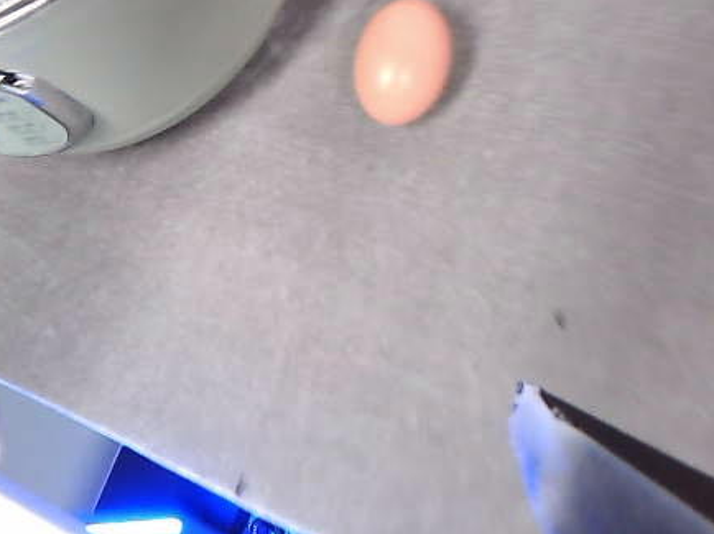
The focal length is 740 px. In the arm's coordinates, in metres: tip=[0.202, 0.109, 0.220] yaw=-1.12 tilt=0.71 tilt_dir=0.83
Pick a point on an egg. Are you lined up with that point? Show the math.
Egg: pixel (403, 53)
Going straight down, the gripper lands at: (401, 443)
Gap right in the image ≈ 0.013 m
Gap up in the image ≈ 0.168 m
Image right, in the arm's axes = (cos(yaw), sin(yaw)) = (cos(-1.12), sin(-1.12)) = (0.436, -0.900)
Image up, in the arm's axes = (-sin(yaw), cos(yaw)) = (0.900, 0.436)
Move = gap right · image right + gap up · image up = 0.013 · (0.436, -0.900) + 0.168 · (0.900, 0.436) = (0.157, 0.062) m
New position = tip + move = (0.202, 0.109) + (0.157, 0.062) = (0.359, 0.171) m
Length of the move = √(0.157² + 0.062²) = 0.169 m
Lined up (within 0.02 m)? 0.169 ≥ 0.02, so no
